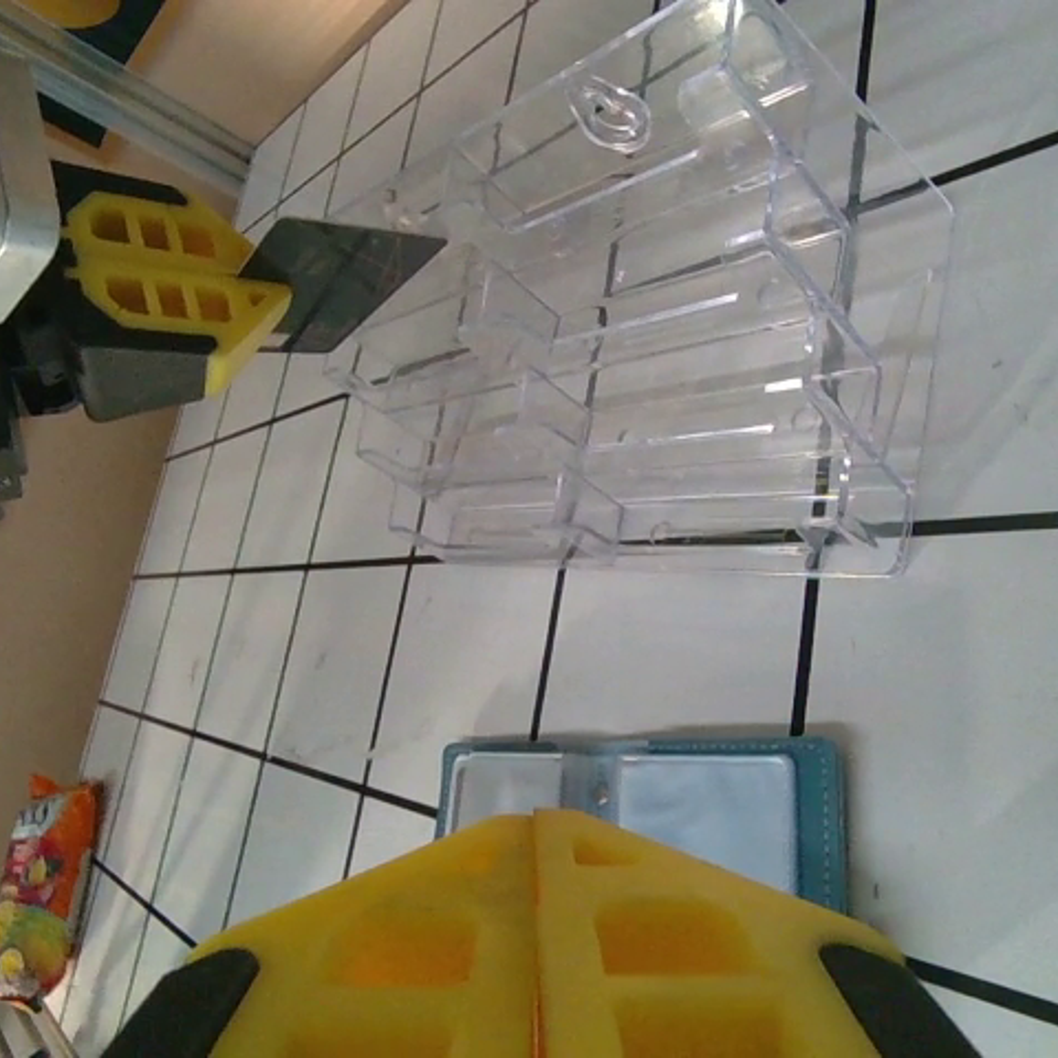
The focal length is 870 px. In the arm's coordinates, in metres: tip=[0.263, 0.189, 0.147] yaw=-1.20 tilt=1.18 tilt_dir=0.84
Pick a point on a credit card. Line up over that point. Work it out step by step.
Credit card: pixel (355, 270)
Spot straight below the gripper: (1036, 925)
Error right in the image ≈ -0.100 m
Error up in the image ≈ 0.183 m
Image right, in the arm's axes = (cos(yaw), sin(yaw)) = (cos(-1.20), sin(-1.20)) = (0.362, -0.932)
Image up, in the arm's axes = (-sin(yaw), cos(yaw)) = (0.932, 0.362)
Move = error right × image right + error up × image up = -0.100 × (0.362, -0.932) + 0.183 × (0.932, 0.362) = (0.134, 0.159) m
Target = tip + move = (0.263, 0.189) + (0.134, 0.159) = (0.397, 0.348) m
Length of the move = √(0.134² + 0.159²) = 0.208 m
Lined up before the move (within 0.02 m)? 0.208 ≥ 0.02, so no
